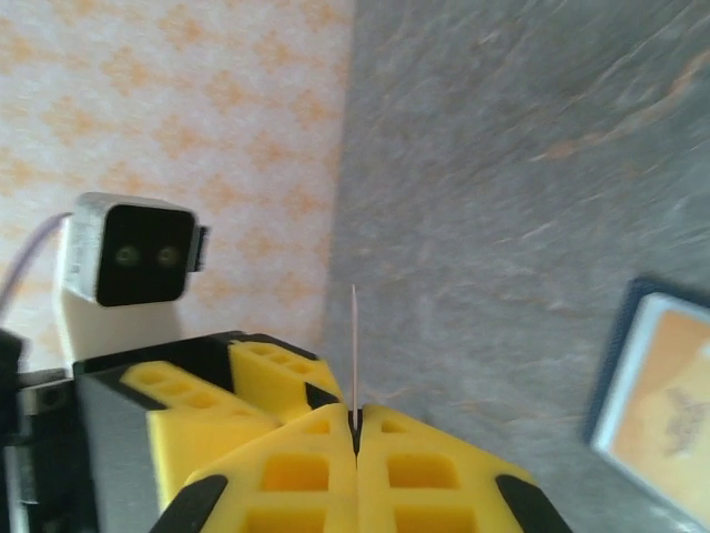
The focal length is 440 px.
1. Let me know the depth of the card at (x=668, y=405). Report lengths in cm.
21.0 centimetres
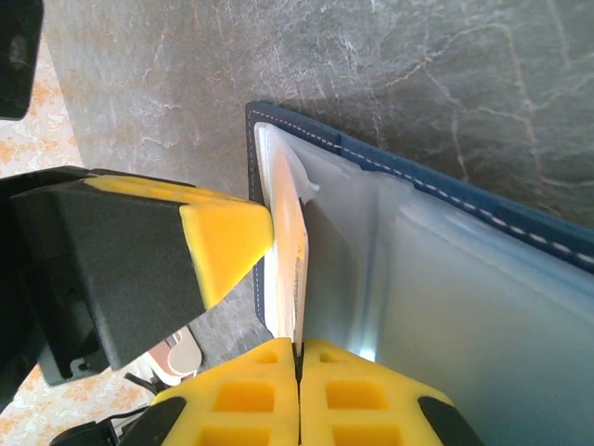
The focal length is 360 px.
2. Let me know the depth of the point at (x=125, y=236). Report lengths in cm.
10.4 centimetres
